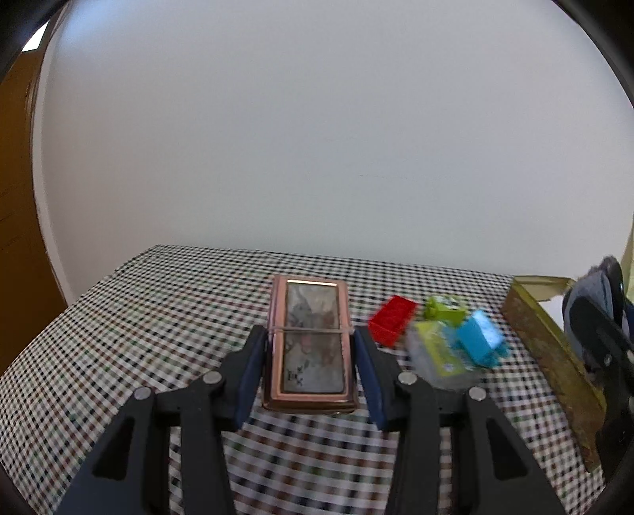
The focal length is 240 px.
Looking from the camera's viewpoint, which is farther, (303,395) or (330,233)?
(330,233)

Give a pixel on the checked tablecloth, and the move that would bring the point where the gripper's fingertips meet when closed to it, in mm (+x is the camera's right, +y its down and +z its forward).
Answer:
[159,317], offset (-186, 24, 113)

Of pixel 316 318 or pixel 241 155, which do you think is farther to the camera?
pixel 241 155

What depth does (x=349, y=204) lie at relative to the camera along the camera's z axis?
0.374 m

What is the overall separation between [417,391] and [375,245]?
1.109ft

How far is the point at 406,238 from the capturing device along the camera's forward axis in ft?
1.233

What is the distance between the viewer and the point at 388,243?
1.267ft

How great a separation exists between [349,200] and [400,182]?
0.086 m

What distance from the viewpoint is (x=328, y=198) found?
37.6cm

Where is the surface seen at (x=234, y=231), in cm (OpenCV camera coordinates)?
(-15.2, -6.9, 43.6)

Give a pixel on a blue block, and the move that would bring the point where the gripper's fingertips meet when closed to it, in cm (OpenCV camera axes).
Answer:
(482,337), offset (13.2, 2.0, 2.3)

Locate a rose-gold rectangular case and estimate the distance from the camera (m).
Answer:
[309,345], 0.113 m

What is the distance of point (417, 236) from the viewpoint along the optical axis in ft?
1.216

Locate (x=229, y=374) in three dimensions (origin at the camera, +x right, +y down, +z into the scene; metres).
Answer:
(-0.032, 0.040, 0.081)

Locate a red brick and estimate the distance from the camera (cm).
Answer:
(392, 319), 23.9 cm

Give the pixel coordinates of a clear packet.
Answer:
(436,357)

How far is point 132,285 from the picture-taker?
0.995ft

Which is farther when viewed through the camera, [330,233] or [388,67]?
[330,233]

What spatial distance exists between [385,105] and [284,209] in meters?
0.238

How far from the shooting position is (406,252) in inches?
15.19

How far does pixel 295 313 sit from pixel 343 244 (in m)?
0.292

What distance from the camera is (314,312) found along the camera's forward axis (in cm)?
12.6
